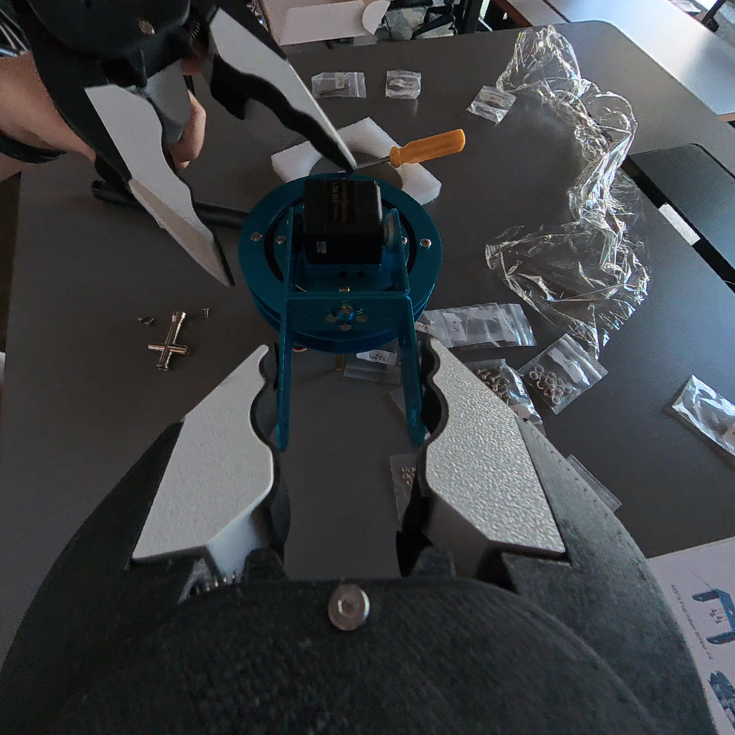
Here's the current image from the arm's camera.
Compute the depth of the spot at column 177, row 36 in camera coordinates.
about 17.1 centimetres
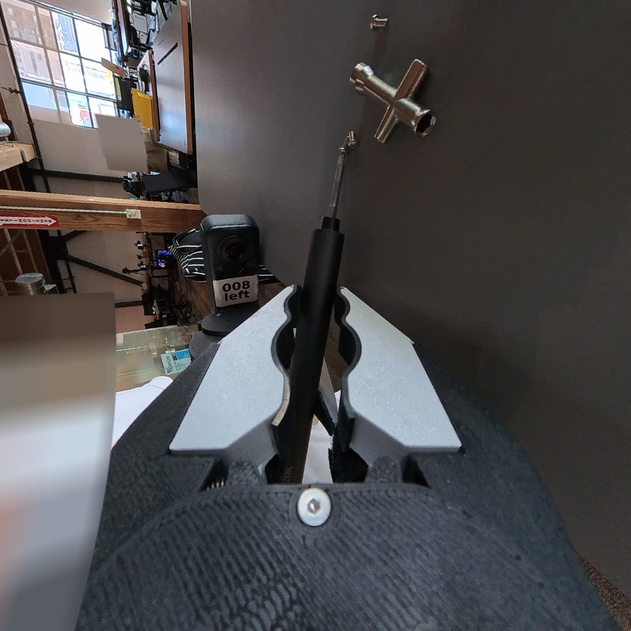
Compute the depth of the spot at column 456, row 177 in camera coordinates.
about 9.6 centimetres
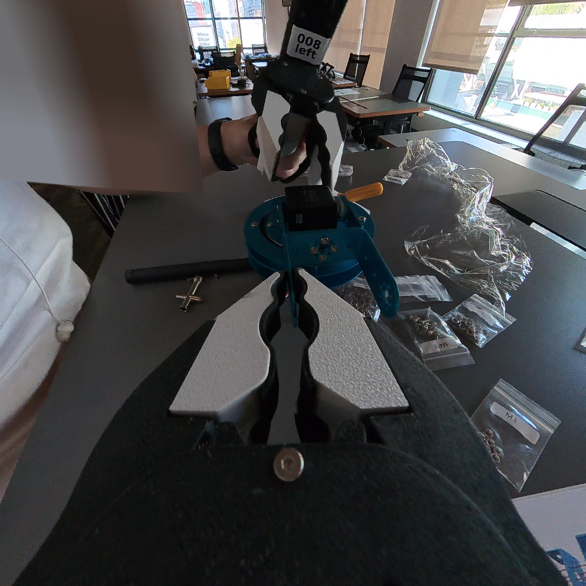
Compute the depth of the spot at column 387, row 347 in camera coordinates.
about 8.3 centimetres
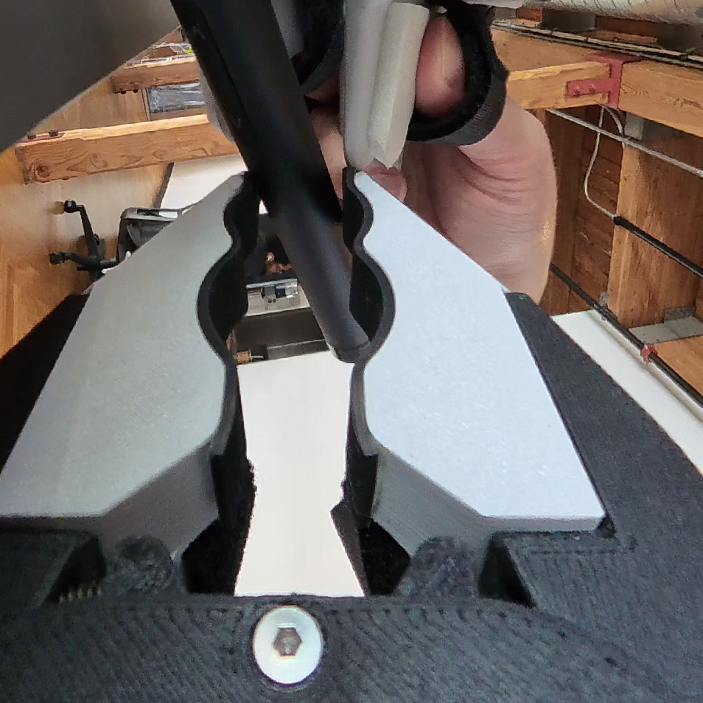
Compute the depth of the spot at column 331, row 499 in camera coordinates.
about 274.1 centimetres
